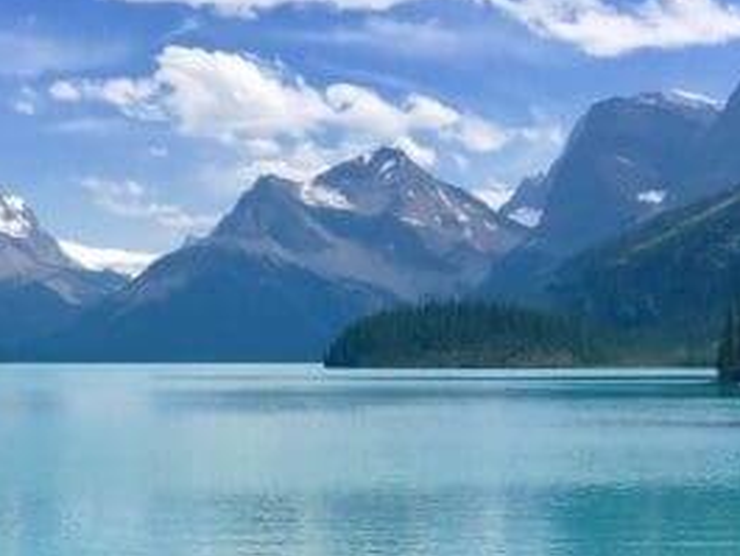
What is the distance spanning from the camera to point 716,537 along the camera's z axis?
76.2 metres

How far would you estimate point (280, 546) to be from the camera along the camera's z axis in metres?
71.5

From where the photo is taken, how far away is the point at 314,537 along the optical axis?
74.9m

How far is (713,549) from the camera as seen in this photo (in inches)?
2854
